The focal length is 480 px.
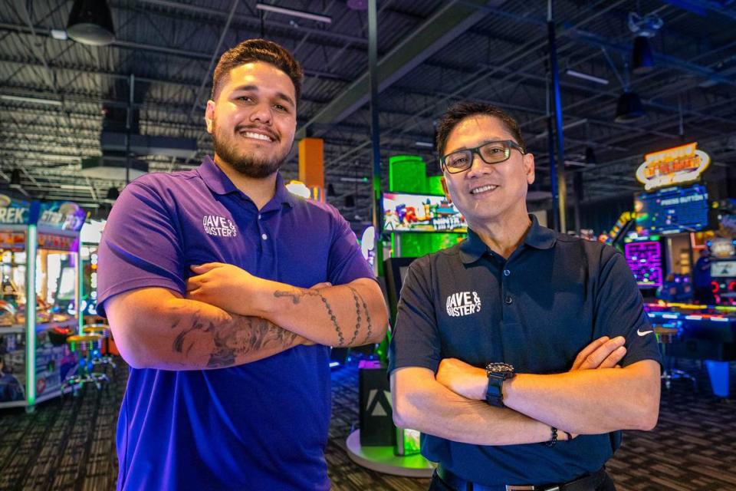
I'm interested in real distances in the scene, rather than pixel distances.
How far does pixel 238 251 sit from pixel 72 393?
6463 mm

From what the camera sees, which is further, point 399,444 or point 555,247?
point 399,444

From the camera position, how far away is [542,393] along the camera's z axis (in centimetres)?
118

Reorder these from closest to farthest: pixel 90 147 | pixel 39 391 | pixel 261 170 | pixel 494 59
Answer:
1. pixel 261 170
2. pixel 39 391
3. pixel 494 59
4. pixel 90 147

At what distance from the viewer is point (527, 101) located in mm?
11688

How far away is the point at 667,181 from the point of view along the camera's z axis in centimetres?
707

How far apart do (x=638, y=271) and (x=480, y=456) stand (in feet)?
38.6

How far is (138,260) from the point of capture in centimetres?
111

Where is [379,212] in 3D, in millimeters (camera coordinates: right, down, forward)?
(93, -255, 3791)

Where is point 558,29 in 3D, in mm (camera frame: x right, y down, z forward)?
(2951, -3343, 7492)

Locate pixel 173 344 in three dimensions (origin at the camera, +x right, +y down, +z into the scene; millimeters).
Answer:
(-429, 218, 1068)

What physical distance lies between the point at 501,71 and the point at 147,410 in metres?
10.3

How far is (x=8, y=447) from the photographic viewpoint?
4.29 meters

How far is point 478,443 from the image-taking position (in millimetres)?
1231

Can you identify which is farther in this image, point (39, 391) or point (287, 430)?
point (39, 391)

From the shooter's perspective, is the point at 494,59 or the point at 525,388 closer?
the point at 525,388

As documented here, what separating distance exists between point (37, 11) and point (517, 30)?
7.70m

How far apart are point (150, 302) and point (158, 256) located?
0.12m

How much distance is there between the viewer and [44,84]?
10.1 m

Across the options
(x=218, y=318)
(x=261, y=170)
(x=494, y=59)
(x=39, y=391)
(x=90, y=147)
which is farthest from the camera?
(x=90, y=147)

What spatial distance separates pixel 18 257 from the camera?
570cm

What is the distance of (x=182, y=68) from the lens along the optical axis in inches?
379

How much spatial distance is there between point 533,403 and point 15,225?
248 inches
